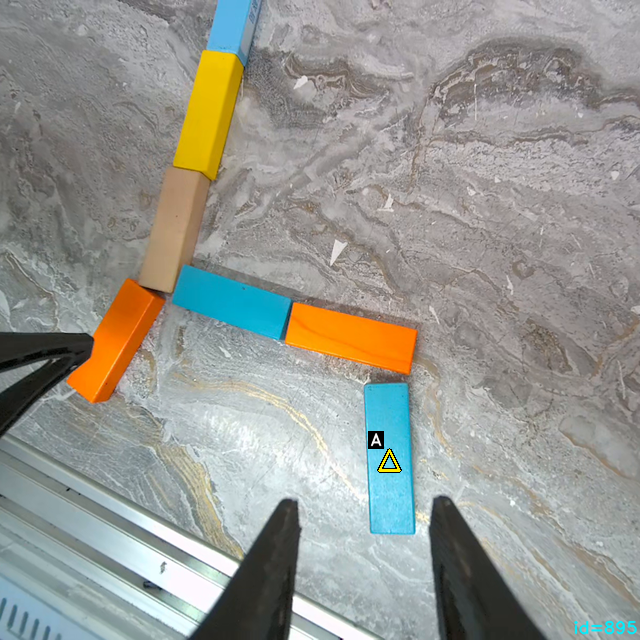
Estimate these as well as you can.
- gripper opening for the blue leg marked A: 3.0cm
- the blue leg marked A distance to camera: 23.8cm
